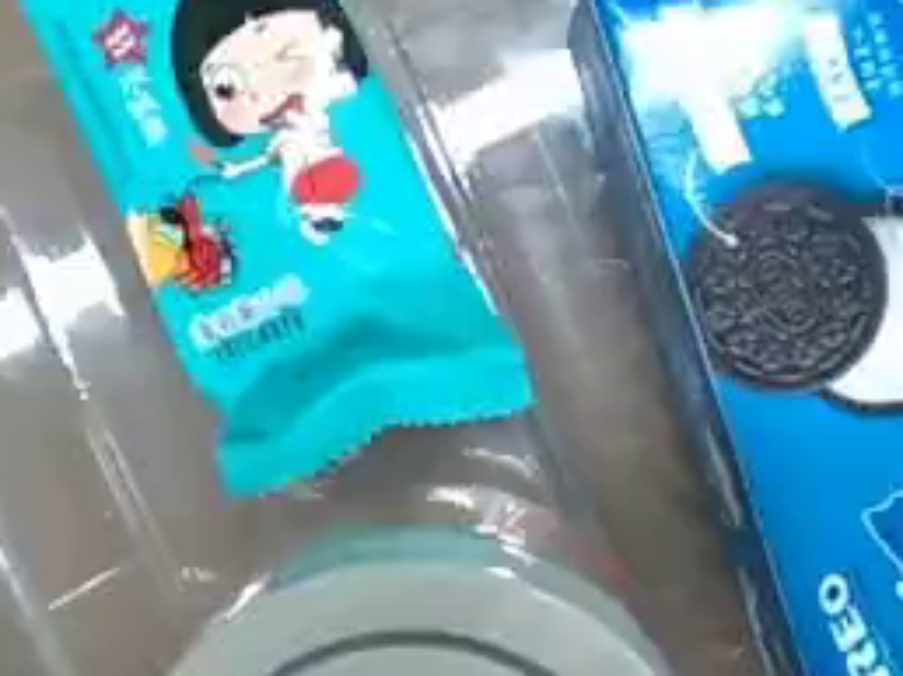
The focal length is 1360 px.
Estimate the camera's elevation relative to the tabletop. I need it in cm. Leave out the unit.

33.9

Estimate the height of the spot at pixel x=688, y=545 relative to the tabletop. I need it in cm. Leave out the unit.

0.0

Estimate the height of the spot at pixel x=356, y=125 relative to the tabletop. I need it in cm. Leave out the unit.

12.6

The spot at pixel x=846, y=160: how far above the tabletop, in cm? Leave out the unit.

8.4

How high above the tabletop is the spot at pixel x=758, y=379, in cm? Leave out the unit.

8.3

